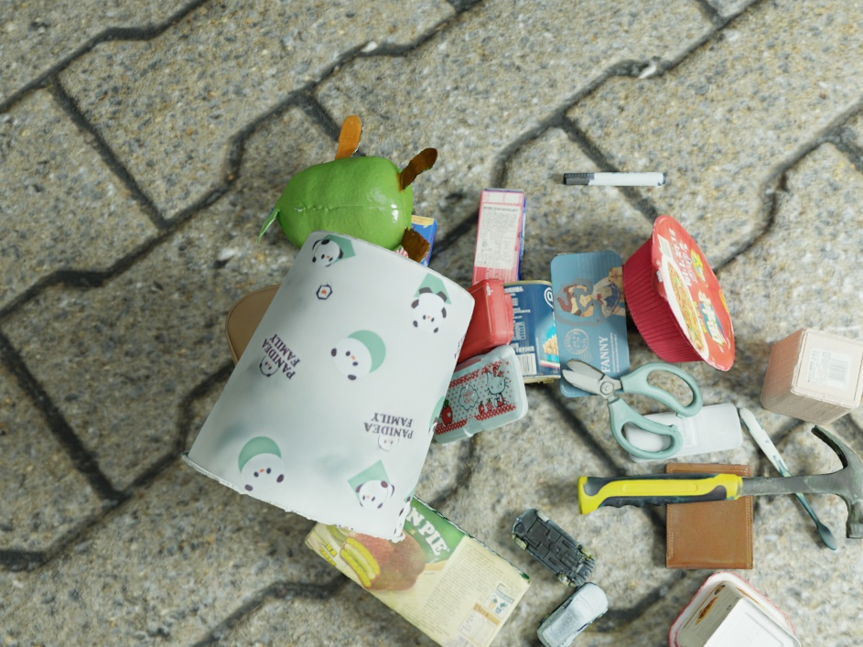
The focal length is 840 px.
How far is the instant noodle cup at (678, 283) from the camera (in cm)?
97.3
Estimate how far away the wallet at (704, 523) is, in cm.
97.5
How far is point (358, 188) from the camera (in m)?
0.97
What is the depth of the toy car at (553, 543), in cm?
97.2
